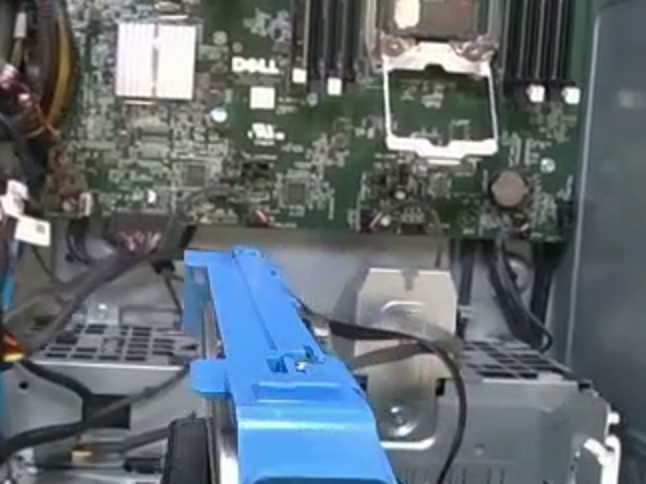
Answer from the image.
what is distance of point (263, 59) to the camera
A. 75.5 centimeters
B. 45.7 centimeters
B.
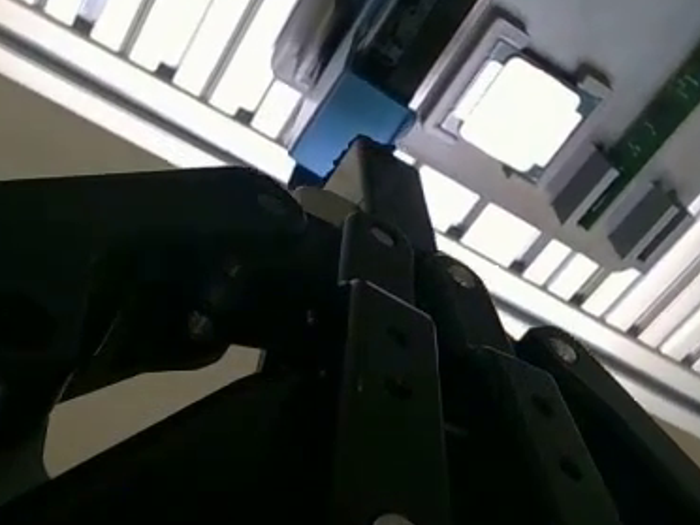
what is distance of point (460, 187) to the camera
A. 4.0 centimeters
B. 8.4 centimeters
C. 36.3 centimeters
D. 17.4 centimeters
C.
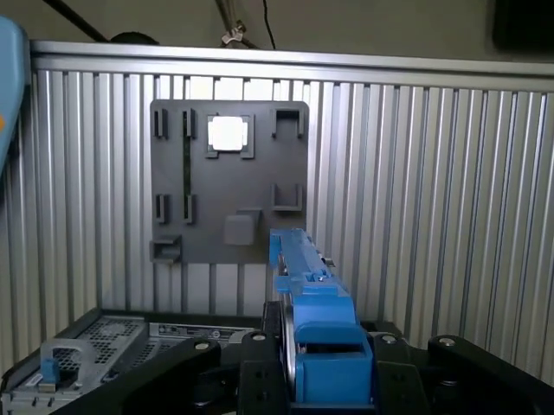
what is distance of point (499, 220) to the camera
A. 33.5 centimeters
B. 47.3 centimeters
B.
